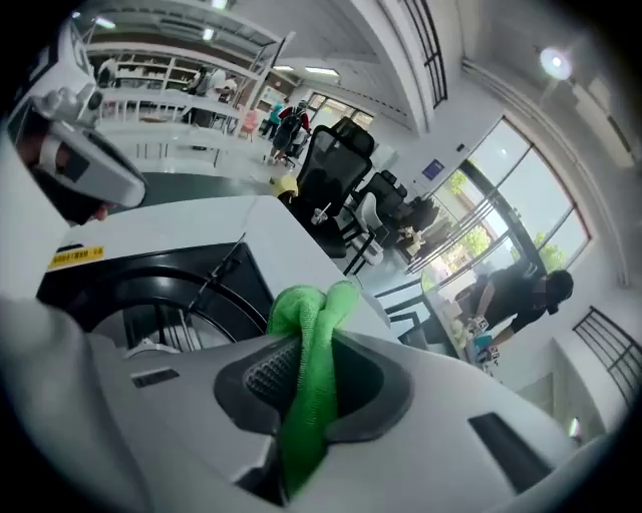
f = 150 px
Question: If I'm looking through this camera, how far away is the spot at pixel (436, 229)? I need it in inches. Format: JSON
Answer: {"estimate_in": 105.7}

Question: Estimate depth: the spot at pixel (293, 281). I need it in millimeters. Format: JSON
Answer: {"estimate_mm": 257}

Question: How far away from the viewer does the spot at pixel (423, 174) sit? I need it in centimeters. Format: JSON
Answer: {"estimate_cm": 263.2}

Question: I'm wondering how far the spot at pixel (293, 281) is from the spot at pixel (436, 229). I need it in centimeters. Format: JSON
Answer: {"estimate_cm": 352.4}

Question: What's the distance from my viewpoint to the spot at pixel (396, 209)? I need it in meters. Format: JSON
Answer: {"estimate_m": 2.864}

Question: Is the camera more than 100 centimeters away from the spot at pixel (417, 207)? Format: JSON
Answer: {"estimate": true}

